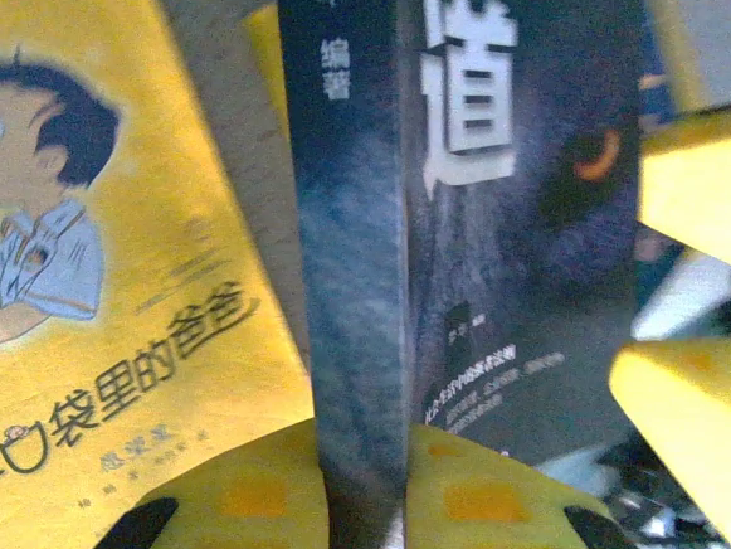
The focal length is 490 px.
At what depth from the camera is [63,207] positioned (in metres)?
0.160

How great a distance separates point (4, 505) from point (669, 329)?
0.430 metres

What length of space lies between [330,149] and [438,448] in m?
0.050

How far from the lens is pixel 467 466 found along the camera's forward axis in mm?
73

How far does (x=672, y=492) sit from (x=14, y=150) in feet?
1.537

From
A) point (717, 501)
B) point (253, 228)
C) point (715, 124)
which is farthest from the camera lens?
point (253, 228)

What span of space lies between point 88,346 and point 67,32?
0.342 feet

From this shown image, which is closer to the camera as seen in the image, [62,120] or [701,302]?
[62,120]

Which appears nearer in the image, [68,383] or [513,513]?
[513,513]

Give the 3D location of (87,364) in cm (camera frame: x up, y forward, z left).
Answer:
(-3.1, 16.6, 9.5)

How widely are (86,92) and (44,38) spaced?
19mm

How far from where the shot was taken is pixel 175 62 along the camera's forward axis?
171 millimetres

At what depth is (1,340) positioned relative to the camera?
0.154 meters

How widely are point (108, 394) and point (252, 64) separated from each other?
143 mm

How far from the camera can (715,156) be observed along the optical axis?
0.481 feet

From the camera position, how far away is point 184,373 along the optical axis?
0.182 meters

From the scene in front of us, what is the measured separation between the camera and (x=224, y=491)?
0.069 meters

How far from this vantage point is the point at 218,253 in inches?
7.24

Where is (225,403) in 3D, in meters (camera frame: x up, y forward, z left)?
(-0.050, 0.189, 0.054)

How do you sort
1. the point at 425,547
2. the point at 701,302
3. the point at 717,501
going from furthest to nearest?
the point at 701,302 → the point at 717,501 → the point at 425,547

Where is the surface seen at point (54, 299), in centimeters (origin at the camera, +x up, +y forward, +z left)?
(-0.8, 16.1, 10.3)

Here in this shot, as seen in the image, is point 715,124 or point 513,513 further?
point 715,124

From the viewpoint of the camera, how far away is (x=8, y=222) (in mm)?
153
